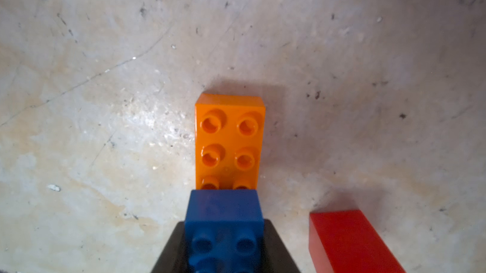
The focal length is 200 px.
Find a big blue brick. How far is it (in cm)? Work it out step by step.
Pixel: (224, 220)
Edge pixels: (185, 238), (262, 238)
Apparent span = 262 - 185 = 77 px
Real span ~ 3.0 cm
Depth = focal length * real span / apparent span = 200 * 3.0 / 77 = 7.8 cm
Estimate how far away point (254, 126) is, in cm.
9.2
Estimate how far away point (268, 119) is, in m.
0.110
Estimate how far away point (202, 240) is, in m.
0.078
